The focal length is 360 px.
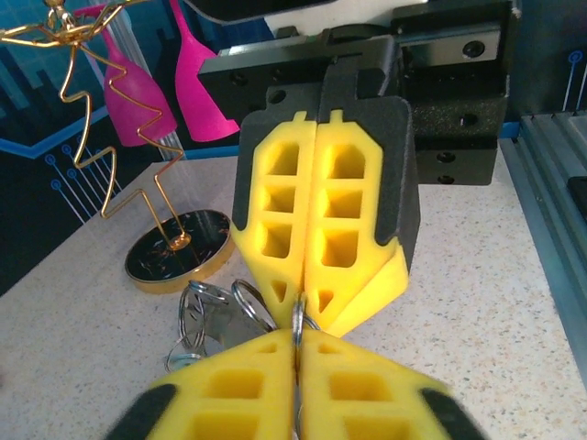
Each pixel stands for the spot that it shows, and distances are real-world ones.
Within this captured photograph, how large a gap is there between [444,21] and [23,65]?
2.253 ft

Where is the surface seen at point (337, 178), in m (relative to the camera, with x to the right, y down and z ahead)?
(0.013, -0.012, 0.107)

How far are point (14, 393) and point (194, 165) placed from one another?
49.3 cm

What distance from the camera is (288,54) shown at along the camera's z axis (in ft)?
0.38

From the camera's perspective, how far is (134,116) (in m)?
0.48

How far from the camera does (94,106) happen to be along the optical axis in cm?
68.2

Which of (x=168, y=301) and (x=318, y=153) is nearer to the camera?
(x=318, y=153)

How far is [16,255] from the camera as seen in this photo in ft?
1.79

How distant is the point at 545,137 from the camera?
21.09 inches

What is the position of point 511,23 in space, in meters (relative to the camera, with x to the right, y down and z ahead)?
(0.060, -0.054, 0.097)

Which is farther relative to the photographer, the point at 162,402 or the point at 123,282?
the point at 123,282

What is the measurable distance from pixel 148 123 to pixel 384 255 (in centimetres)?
45.8

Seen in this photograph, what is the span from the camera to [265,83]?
12.3cm

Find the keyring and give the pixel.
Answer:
(299,314)

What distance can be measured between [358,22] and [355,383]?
108mm

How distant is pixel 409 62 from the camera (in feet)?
0.37

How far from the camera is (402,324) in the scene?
0.34m

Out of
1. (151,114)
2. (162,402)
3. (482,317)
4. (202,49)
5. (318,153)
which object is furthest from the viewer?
(151,114)
